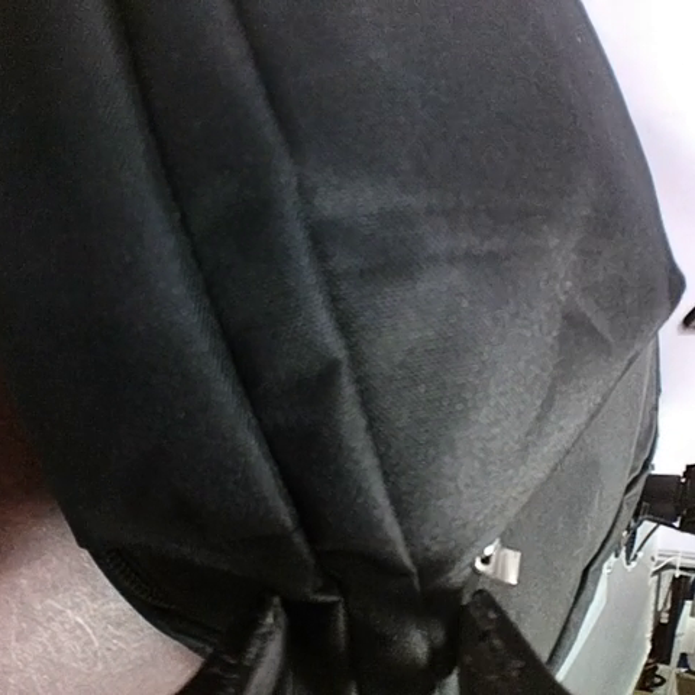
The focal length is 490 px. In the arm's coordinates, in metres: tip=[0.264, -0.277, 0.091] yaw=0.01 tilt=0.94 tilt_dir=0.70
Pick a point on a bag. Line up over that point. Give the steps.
Bag: at (303, 464)
Spot straight below the gripper: (373, 615)
Error right in the picture ≈ -0.018 m
Error up in the picture ≈ 0.033 m
Picture right, in the arm's axes = (cos(yaw), sin(yaw)) = (cos(0.01), sin(0.01)) = (1.000, 0.010)
Picture up, in the arm's axes = (-sin(yaw), cos(yaw)) = (-0.010, 1.000)
Move = error right × picture right + error up × picture up = -0.018 × (1.000, 0.010) + 0.033 × (-0.010, 1.000) = (-0.018, 0.033) m
Goal = tip + move = (0.264, -0.277) + (-0.018, 0.033) = (0.246, -0.244) m
Distance to move = √((-0.018)² + 0.033²) = 0.038 m
Lined up already (within 0.02 m)? 0.038 ≥ 0.02, so no
